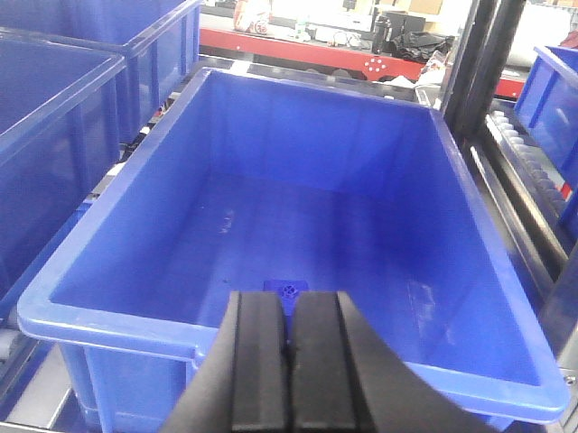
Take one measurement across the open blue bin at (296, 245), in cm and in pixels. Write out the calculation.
True size ≈ 36.6 cm
Edges: (58, 248), (504, 243)
Size in the image = √((504 − 58)² + (248 − 243)²) = 446 px
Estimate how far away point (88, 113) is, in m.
0.577
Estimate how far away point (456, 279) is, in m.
0.445
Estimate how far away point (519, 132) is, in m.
1.058
